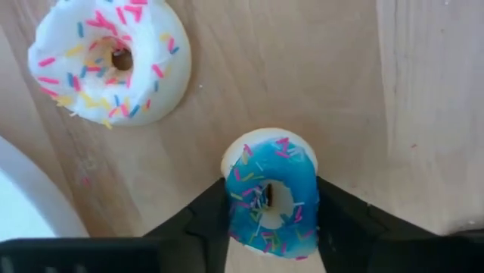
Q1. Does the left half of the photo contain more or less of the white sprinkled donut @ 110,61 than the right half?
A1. more

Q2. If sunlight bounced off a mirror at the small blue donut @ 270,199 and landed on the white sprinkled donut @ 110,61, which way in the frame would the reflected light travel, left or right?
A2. left

